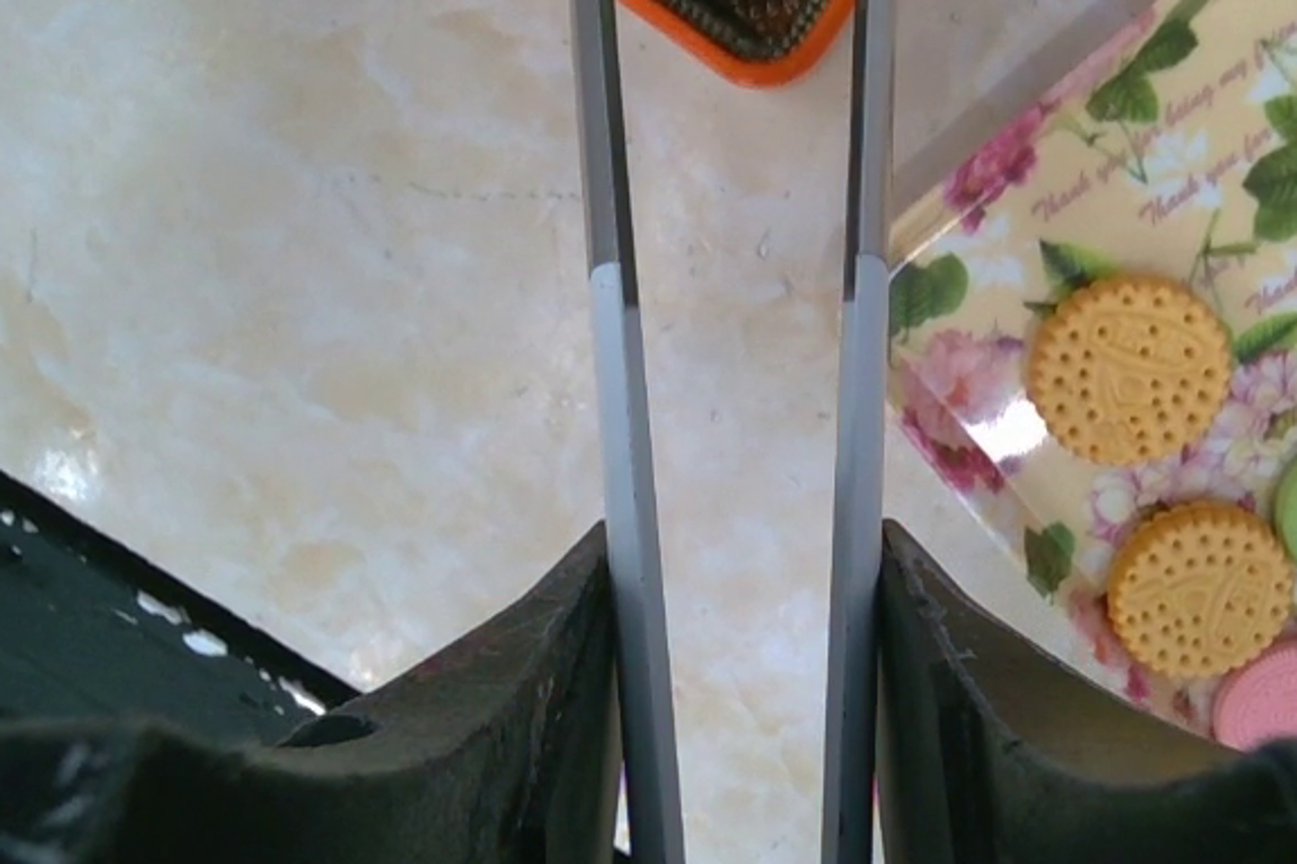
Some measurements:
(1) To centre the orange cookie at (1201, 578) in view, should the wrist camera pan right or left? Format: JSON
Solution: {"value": "right"}
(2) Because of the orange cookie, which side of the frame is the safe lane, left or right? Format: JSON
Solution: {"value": "left"}
